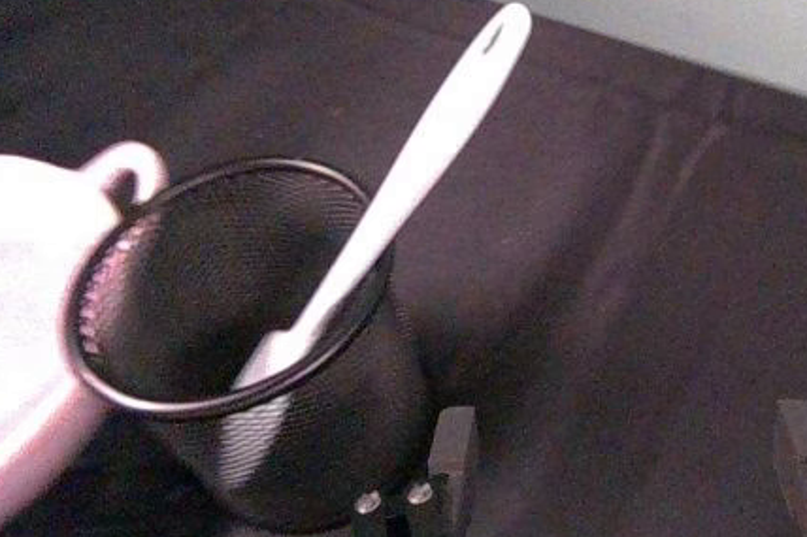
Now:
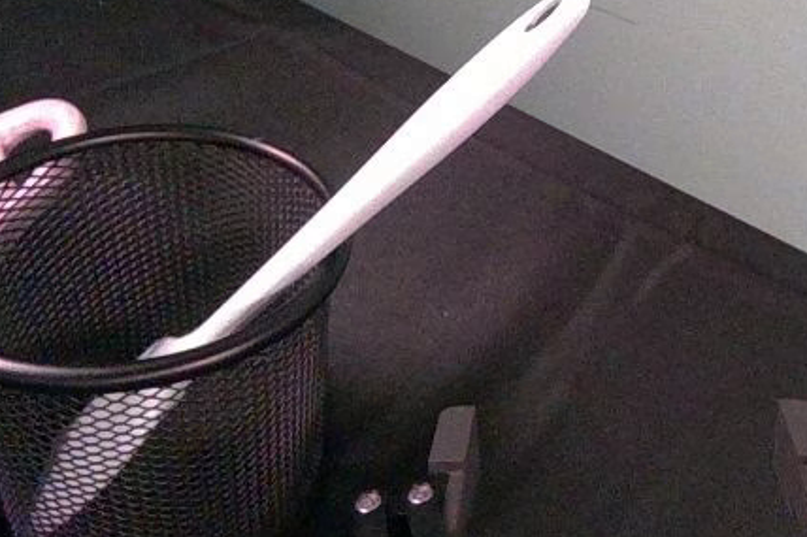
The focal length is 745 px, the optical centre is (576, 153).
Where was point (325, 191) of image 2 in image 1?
[365, 199]
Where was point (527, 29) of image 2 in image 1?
[483, 52]
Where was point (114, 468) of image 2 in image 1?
[260, 451]
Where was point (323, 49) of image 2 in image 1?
out of view
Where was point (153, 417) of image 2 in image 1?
[276, 416]
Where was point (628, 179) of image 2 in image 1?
[655, 67]
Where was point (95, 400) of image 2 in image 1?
[225, 418]
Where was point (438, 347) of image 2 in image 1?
[504, 270]
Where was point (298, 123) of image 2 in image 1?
[343, 82]
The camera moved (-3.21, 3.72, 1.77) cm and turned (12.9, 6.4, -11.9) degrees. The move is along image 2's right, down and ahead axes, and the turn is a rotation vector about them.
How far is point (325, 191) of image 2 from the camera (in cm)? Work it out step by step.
In image 1: (365, 199)
Lens distortion: small
Corrected for the turn = (365, 199) rotated by (-12.9, -6.4, 11.9) degrees = (239, 319)
Shift in y = 319 - 191 = 128 px
Pixels from centre = 319 - 153 = 166 px
Depth = (focal length * move down - pixels from centre * move ahead) / shift = (745 * 3.72 - 166 * 1.77) / 128 = (2771.4 - 293.82) / 128 = 2477.58 / 128 = 19.4 cm
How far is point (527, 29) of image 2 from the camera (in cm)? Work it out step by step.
In image 1: (483, 52)
Lens distortion: small
Corrected for the turn = (483, 52) rotated by (-12.9, -6.4, 11.9) degrees = (404, 193)
Shift in y = 193 - 29 = 164 px
Pixels from centre = 193 - 153 = 40 px
Depth = (focal length * move down - pixels from centre * move ahead) / shift = (745 * 3.72 - 40 * 1.77) / 164 = (2771.4 - 70.8) / 164 = 2700.6 / 164 = 16.5 cm
